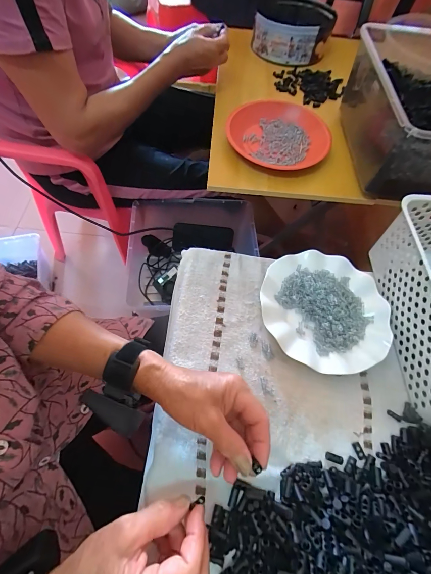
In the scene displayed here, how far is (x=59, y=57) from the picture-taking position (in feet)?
1.295

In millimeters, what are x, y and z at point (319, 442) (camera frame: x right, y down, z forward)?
(125, 187, 357)

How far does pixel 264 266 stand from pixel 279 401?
0.199 meters

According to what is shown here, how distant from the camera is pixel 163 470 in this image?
1.071 feet

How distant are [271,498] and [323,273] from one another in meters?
0.303

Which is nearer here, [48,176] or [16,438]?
[16,438]

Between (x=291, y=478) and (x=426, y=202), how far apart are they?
0.407 metres

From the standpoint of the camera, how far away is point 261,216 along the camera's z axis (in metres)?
0.893

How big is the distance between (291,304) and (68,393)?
1.157ft

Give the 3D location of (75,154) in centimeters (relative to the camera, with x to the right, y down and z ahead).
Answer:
(-27.4, -26.0, 53.2)

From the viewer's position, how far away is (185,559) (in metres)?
0.237

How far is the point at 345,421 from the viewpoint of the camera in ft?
1.223

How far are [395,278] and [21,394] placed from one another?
0.500 metres

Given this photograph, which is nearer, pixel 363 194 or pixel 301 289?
pixel 301 289

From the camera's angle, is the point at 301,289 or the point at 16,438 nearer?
the point at 16,438

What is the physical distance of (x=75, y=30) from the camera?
44.3cm

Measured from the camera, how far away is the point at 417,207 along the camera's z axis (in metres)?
0.419

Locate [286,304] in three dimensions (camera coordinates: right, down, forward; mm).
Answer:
(104, 24, 429)

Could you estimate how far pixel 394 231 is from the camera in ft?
1.386

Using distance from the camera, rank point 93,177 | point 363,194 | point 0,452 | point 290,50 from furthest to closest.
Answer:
point 290,50, point 93,177, point 363,194, point 0,452

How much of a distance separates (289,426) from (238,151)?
44.4cm

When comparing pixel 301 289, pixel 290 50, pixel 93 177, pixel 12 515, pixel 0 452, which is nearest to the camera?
pixel 0 452

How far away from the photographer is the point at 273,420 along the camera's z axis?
1.196ft
